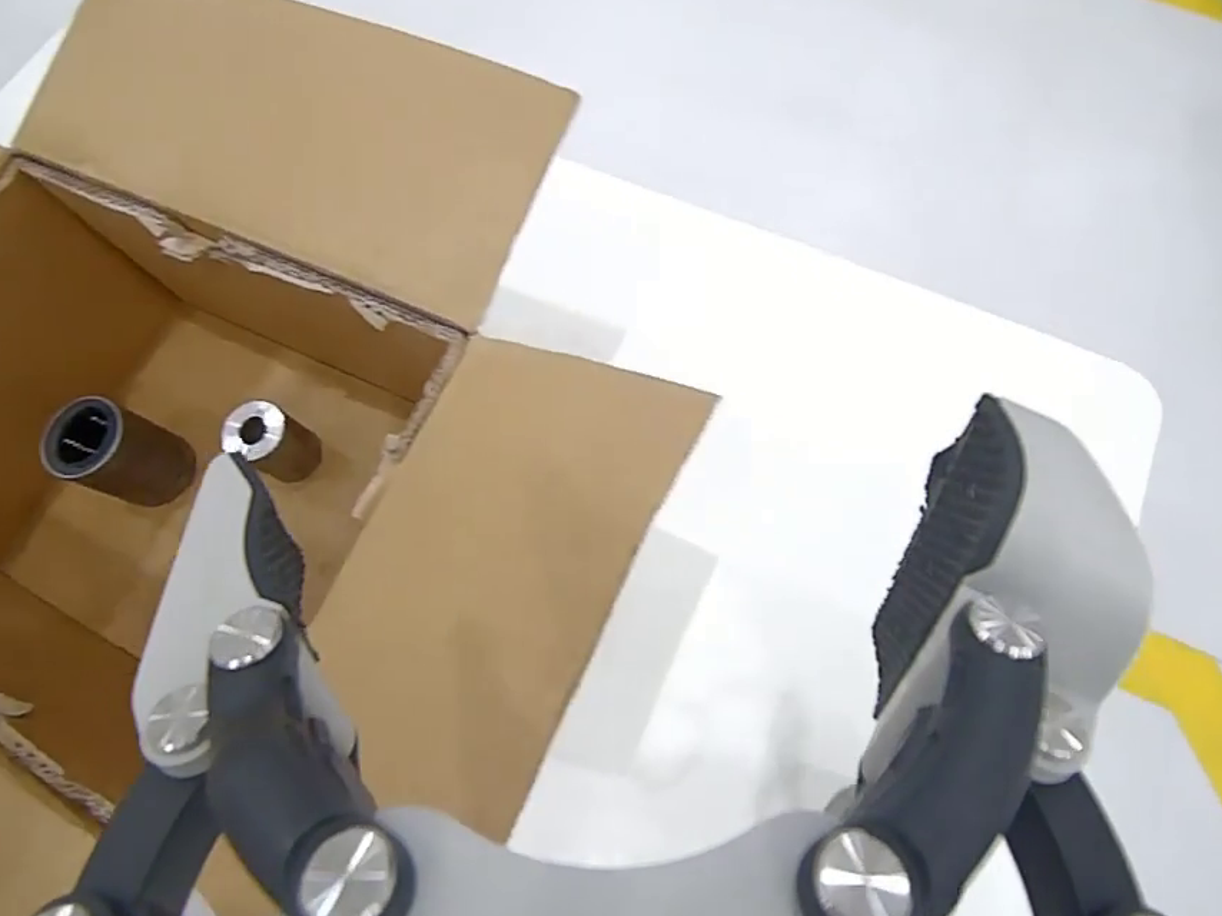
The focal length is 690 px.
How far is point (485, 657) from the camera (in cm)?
23.8
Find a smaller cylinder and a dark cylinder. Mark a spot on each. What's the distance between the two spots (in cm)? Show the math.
Smaller cylinder: pixel (255, 432), depth ≈ 41.2 cm
Dark cylinder: pixel (103, 448), depth ≈ 38.0 cm
Offset in the image plane ≈ 7.2 cm
Depth offset = 41.2 - 38.0 = 3.2 cm
Distance = √(offset in the image plane² + depth offset²) = √(7.2² + 3.2²) = 7.9 cm
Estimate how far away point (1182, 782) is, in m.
0.831
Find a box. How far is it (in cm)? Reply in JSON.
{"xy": [242, 196], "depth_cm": 32.5}
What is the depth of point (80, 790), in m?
0.247
